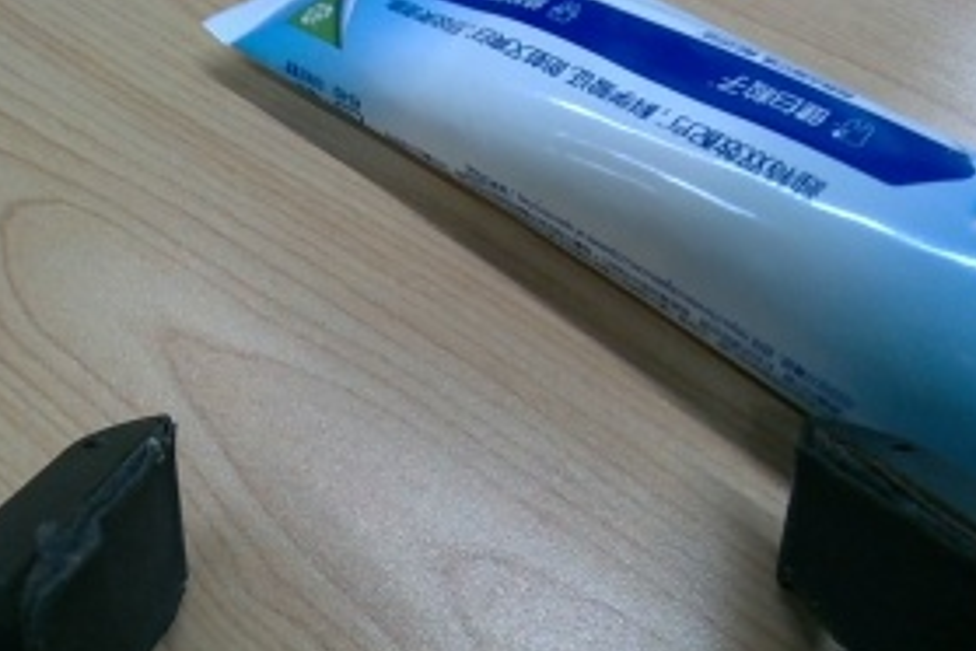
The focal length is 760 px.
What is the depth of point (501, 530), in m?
0.106
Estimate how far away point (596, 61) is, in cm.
11.3
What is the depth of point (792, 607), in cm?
10.0
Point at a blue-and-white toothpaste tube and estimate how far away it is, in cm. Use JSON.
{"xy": [925, 292], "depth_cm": 8.9}
